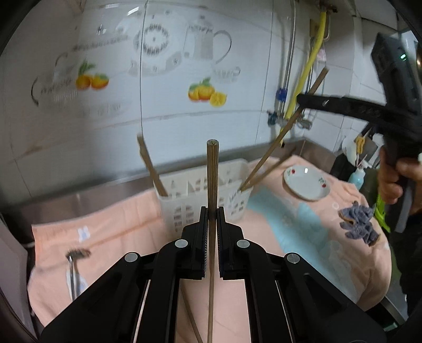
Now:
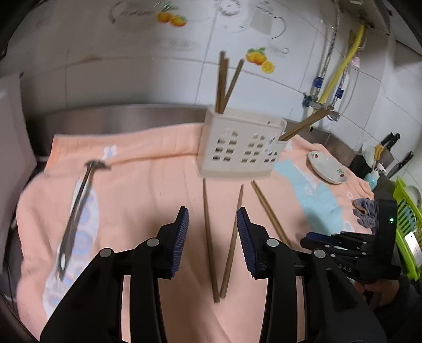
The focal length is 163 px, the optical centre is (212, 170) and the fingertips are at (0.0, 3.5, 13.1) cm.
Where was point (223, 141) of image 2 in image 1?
[179, 216]
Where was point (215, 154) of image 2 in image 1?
[176, 227]
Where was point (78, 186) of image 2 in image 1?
[68, 277]
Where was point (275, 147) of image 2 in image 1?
[240, 198]
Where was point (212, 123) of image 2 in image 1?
[160, 205]
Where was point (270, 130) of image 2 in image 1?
[226, 190]
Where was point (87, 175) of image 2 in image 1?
[72, 267]
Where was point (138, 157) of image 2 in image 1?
[109, 236]
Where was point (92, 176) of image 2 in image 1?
[76, 266]
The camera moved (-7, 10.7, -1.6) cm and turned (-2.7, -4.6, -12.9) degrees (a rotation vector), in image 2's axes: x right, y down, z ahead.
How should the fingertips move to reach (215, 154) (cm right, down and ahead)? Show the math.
Same point in image 1: (176, 227)
Lens distortion: small
Corrected for the turn = (176, 227) rotated by (2.7, 4.6, 12.9) degrees = (179, 210)
Disparity in y = 210 − 154 = 56 px
Pixels from centre = 210 − 170 = 40 px
Depth = (focal length × move down − pixels from centre × move ahead) ÷ disparity = (163 × 10.7 − 40 × (-1.6)) ÷ 56 = (1744.1 − (-64)) ÷ 56 = 1808.1 ÷ 56 = 32.3 cm
Right of the camera = (x − centre x) × depth ÷ focal length = (215 − 212) × 32.3 ÷ 163 = 0.6 cm
Down from the camera = (y − centre y) × depth ÷ focal length = (154 − 170) × 32.3 ÷ 163 = -3.2 cm
Offset = (right, down, depth) − fingertips = (0.6, -3.2, 32.3) − (0.0, 3.5, 13.1) = (0.6, -6.7, 19.2) cm
Is that point where the fingertips would close? no
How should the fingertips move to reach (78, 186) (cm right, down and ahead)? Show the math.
Same point in image 1: (68, 277)
Lens distortion: too large to triangulate
Estimated depth ≈ 21.4 cm
Right of the camera ≈ -23.6 cm
Down from the camera ≈ 2.8 cm
Offset = (right, down, depth) − fingertips = (-23.6, 2.8, 21.4) − (0.0, 3.5, 13.1) = (-23.6, -0.7, 8.3) cm
Is that point where the fingertips would close? no
